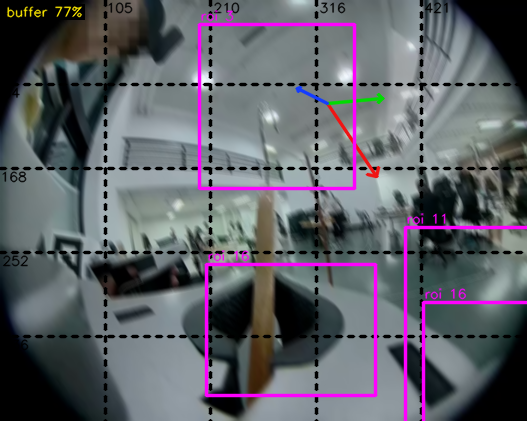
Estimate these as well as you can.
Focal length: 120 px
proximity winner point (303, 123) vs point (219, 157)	Point (219, 157).
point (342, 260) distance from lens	2.4 m.
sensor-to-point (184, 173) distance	3.0 m.
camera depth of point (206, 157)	3.7 m.
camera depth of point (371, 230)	3.5 m.
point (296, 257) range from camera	3.2 m.
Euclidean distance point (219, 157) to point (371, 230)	5.8 m.
